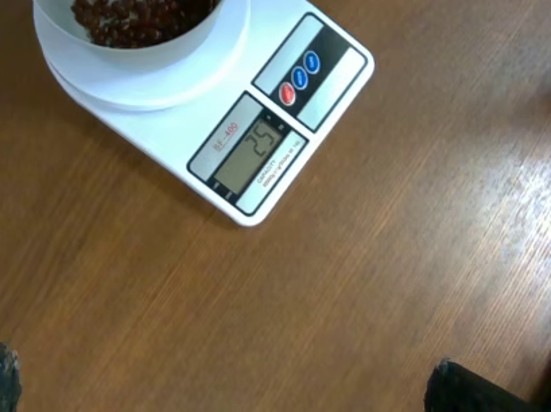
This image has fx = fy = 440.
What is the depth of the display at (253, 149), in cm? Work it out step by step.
Actual size ≈ 5.2 cm
Opposite edges: (225, 186), (271, 127)
Size in pixels = √((271 - 225)² + (186 - 127)²) = 75 px
Depth = focal length · actual size / size in pixels = 440 · 5.2 / 75 = 30.5 cm
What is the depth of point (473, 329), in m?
0.298
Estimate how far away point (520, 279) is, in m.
0.303
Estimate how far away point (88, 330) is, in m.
0.297
